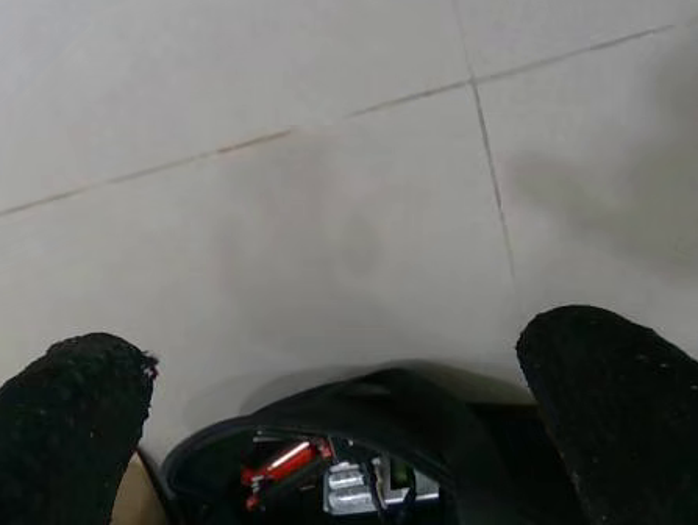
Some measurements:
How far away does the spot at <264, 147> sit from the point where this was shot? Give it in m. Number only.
0.439
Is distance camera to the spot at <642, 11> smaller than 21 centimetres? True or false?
False
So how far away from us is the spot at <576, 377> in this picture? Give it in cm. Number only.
8.7
